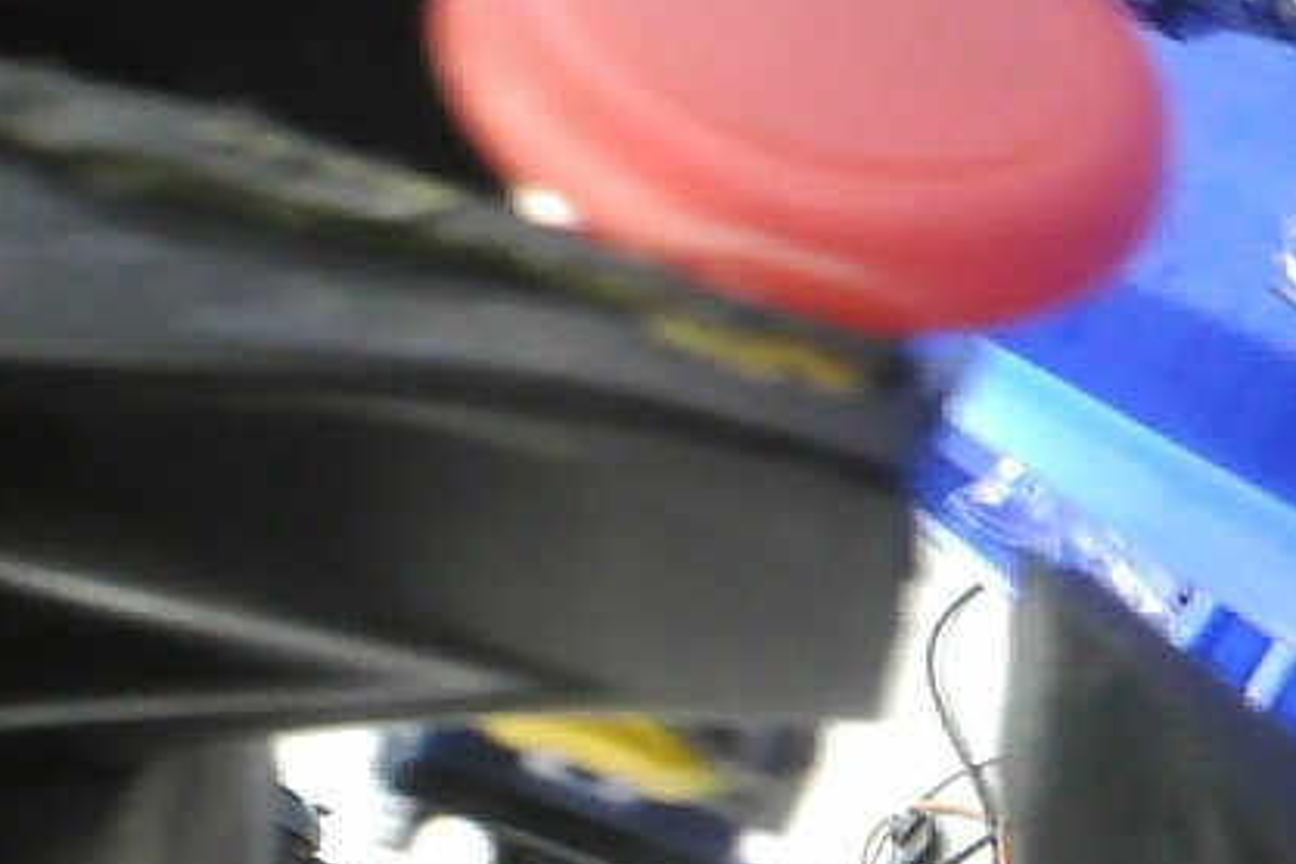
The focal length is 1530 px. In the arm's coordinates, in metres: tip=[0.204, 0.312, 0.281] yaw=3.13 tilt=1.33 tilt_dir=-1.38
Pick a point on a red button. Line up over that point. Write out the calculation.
Red button: pixel (797, 73)
Going straight down, the gripper lands at: (645, 698)
Gap right in the image ≈ 0.043 m
Gap up in the image ≈ -0.009 m (measured in the arm's xy plane; from this camera angle, the point appears above the landing spot)
Image right, in the arm's axes = (cos(yaw), sin(yaw)) = (cos(3.13), sin(3.13)) = (-1.000, 0.012)
Image up, in the arm's axes = (-sin(yaw), cos(yaw)) = (-0.012, -1.000)
Move = gap right × image right + gap up × image up = 0.043 × (-1.000, 0.012) + (-0.009) × (-0.012, -1.000) = (-0.043, 0.010) m
Target = tip + move = (0.204, 0.312) + (-0.043, 0.010) = (0.161, 0.322) m
Length of the move = √((-0.043)² + 0.010²) = 0.044 m
Lined up before moving (within 0.02 m)? 0.044 ≥ 0.02, so no
